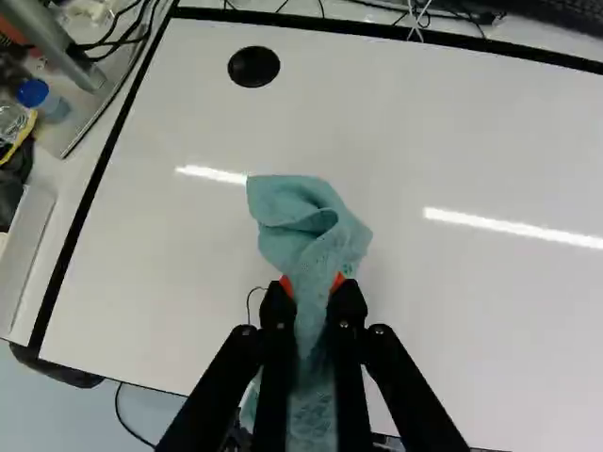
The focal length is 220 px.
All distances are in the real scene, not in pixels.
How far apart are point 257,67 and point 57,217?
0.388 meters

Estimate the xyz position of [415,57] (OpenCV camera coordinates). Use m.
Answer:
(0.182, -0.302, 0.381)

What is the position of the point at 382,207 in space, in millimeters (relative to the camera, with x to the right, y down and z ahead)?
(103, -37, 316)

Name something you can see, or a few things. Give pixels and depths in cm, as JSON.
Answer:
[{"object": "white table", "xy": [452, 311], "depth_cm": 28.3}, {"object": "green towel", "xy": [307, 227], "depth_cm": 16.5}]

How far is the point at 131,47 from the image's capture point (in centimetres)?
40.5

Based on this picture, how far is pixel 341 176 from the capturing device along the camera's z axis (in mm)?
330

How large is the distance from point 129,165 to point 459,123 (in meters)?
0.511

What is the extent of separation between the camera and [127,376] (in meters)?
0.268

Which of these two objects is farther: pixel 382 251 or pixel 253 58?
pixel 253 58

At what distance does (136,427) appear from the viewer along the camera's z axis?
922mm

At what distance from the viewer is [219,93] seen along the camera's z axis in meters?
0.367

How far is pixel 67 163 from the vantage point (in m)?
0.352

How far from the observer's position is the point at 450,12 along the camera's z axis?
38.9cm

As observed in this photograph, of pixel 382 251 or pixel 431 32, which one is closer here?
pixel 382 251

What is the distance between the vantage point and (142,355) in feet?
0.890

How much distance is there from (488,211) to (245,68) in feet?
1.463

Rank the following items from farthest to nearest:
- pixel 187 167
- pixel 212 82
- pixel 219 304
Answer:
pixel 212 82 → pixel 187 167 → pixel 219 304

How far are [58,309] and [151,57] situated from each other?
1.413 ft
